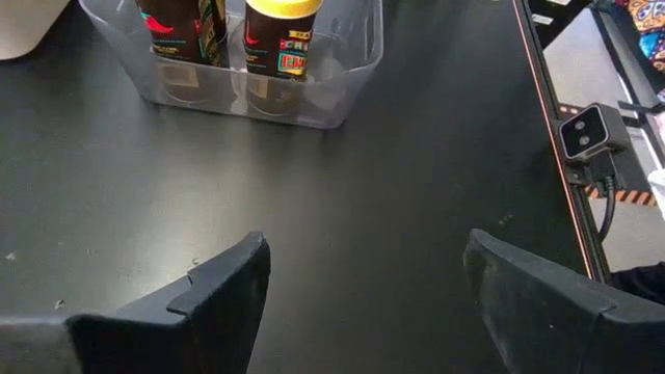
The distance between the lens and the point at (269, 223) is 25.2 cm.
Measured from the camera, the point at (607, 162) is 30.6 cm away.
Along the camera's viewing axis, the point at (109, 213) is 23.0 cm out.
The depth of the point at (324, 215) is 26.5 cm.
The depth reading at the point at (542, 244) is 29.8 cm.
